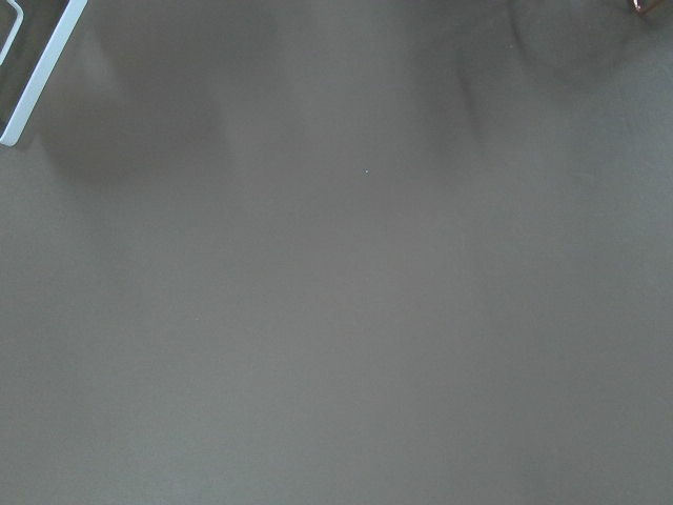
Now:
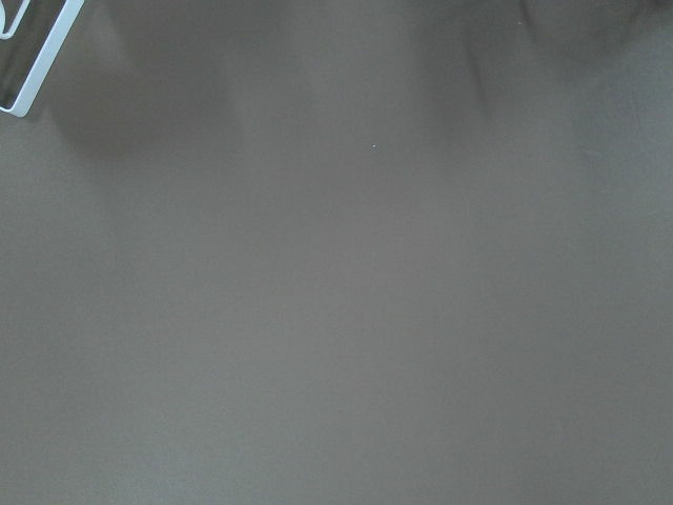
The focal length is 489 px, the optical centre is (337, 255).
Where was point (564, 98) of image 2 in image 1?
[556, 121]
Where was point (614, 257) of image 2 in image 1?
[609, 280]
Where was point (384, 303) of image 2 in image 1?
[378, 329]
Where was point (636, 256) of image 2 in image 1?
[631, 279]
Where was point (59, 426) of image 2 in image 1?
[51, 456]
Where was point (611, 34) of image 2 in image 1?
[603, 57]
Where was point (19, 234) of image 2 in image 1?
[10, 262]
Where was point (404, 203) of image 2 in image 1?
[397, 228]
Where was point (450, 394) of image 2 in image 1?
[446, 420]
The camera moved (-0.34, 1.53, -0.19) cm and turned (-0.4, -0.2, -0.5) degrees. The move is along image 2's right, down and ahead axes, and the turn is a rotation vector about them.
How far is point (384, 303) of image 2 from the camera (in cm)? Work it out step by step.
Same point in image 1: (378, 329)
Lens distortion: small
Without the rotation = (378, 329) rotated by (0.4, 0.2, 0.5) degrees = (379, 326)
Shift in y = 326 - 303 = 23 px
Pixels from centre = 326 - 255 = 71 px
Depth = (focal length * move down - pixels from centre * move ahead) / shift = (489 * 1.53 - 71 * (-0.19)) / 23 = (748.17 - (-13.49)) / 23 = 761.66 / 23 = 33.1 cm
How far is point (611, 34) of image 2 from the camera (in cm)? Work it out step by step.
Same point in image 1: (603, 57)
Lens distortion: small
Without the rotation = (603, 57) rotated by (0.4, 0.2, 0.5) degrees = (608, 55)
Shift in y = 55 - 34 = 21 px
Pixels from centre = 55 - 255 = -200 px
Depth = (focal length * move down - pixels from centre * move ahead) / shift = (489 * 1.53 - (-200) * (-0.19)) / 21 = (748.17 - 38) / 21 = 710.17 / 21 = 33.8 cm
